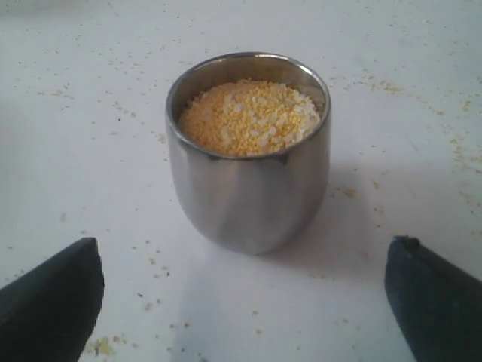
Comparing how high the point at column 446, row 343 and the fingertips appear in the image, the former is lower.
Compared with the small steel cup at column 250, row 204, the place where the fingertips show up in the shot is lower.
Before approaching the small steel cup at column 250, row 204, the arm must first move 0.1 inches to the right and 0.3 inches up.
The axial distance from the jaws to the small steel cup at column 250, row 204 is 1.1 inches.
